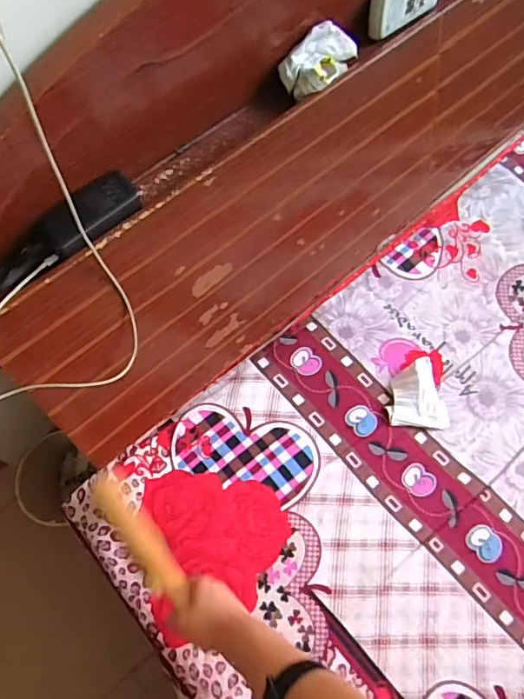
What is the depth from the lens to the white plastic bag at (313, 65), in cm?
71.8
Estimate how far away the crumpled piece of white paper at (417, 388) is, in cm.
93.9
